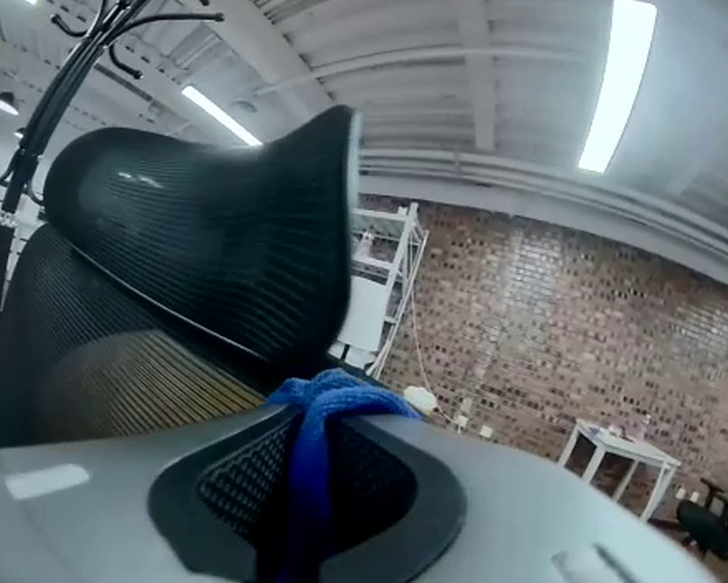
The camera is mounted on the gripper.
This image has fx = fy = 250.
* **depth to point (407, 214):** 214 cm.
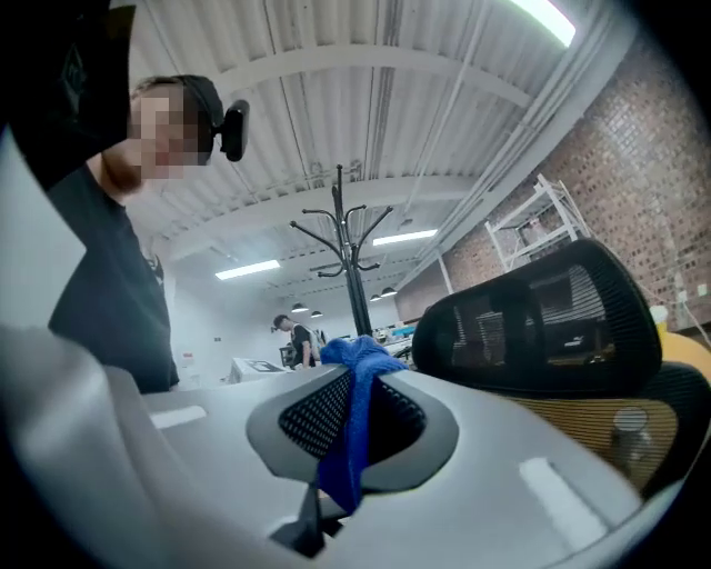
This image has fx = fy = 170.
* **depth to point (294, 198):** 211 cm.
